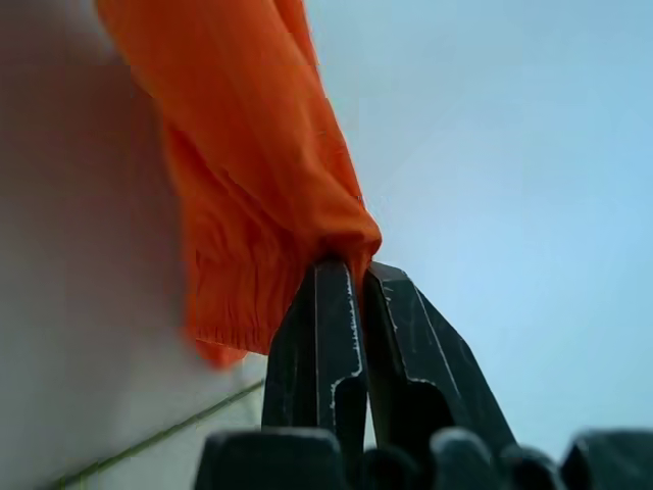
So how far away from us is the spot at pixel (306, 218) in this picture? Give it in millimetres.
That's 83 mm.

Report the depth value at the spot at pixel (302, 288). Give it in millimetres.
Depth: 72 mm.

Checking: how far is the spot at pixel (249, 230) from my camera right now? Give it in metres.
Close to 0.114 m.

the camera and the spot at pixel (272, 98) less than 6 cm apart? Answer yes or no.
No.

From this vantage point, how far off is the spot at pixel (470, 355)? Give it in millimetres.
Depth: 63 mm.

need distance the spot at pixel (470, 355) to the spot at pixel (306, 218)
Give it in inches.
I'd say 1.6 in.

